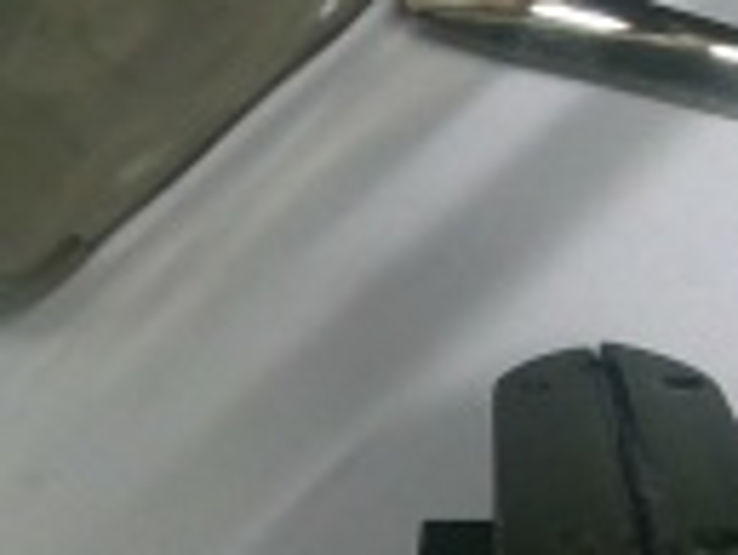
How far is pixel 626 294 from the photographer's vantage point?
11.7 centimetres

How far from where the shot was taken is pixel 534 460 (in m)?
0.084

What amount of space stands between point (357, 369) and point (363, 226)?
14mm

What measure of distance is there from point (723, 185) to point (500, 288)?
2.4cm

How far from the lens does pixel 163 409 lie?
0.392 ft

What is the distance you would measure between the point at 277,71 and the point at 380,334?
0.028 metres

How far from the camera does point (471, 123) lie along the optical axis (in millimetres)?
124

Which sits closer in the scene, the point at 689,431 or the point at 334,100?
the point at 689,431

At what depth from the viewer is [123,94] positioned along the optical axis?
10.7 cm

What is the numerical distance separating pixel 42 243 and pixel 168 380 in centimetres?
1.7

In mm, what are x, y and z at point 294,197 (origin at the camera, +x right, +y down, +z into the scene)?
(-7, -8, 124)

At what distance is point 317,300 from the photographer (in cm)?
12.1

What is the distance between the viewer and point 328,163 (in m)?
0.125

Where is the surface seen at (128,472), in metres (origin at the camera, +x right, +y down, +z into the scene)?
(-0.022, 0.018, 0.118)

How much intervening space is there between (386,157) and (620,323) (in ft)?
0.093

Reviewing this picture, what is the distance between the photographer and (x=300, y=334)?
120 mm

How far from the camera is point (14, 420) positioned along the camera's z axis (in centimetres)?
12.1

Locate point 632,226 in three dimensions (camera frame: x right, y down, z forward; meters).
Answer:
(0.026, -0.005, 0.119)

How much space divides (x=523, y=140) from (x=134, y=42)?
0.039m
